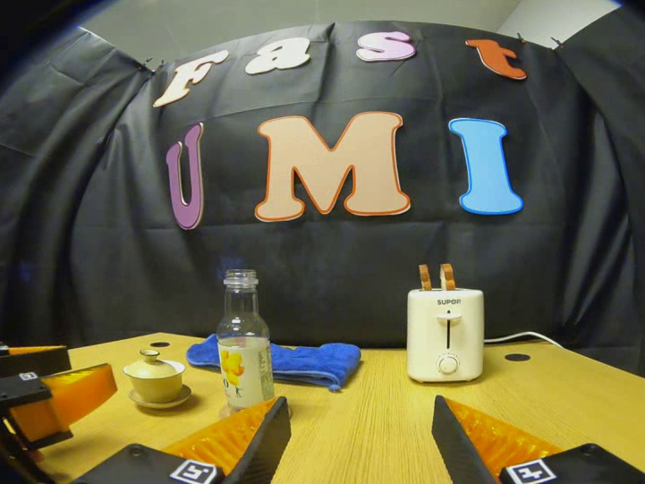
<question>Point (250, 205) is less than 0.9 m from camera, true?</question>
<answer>yes</answer>
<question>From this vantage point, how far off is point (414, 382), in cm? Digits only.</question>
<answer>40.2</answer>
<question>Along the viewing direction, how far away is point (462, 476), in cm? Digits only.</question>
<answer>6.2</answer>
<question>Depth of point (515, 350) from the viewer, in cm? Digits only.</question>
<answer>49.7</answer>
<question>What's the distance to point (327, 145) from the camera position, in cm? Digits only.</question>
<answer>68.5</answer>
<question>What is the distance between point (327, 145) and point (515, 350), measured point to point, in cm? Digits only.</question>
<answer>72.3</answer>
